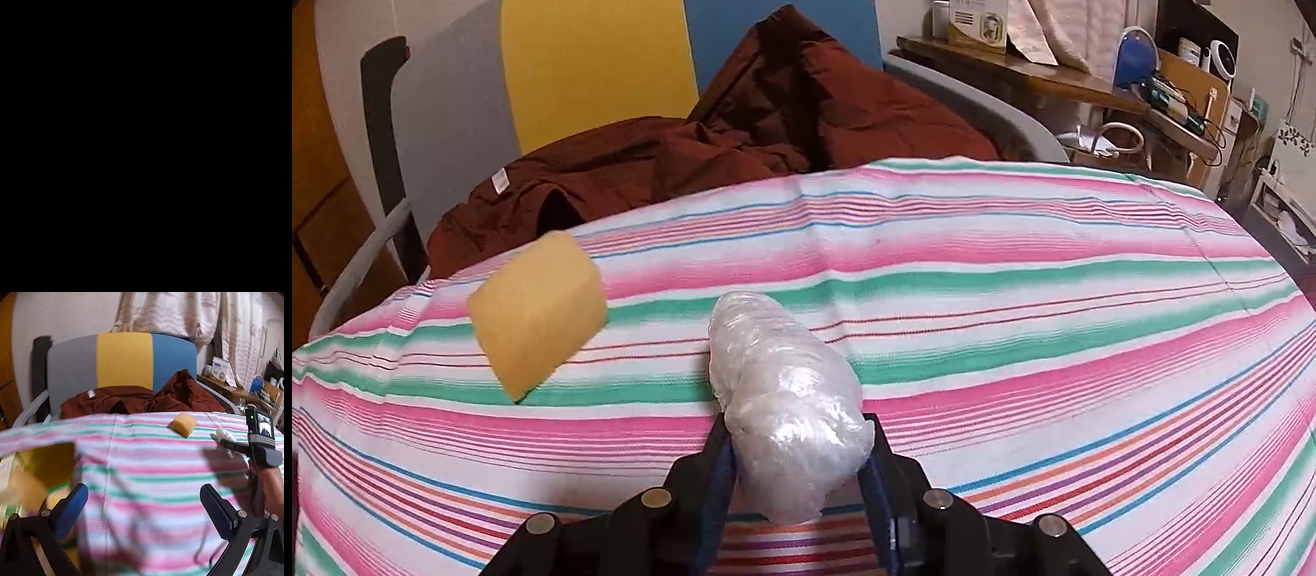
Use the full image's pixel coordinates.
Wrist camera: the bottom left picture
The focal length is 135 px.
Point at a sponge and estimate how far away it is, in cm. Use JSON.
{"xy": [183, 425], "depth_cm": 34.5}
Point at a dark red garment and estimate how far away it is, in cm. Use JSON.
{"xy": [144, 399], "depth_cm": 84.6}
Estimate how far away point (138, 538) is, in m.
0.158
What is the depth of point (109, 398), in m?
0.726
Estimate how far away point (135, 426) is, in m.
0.374
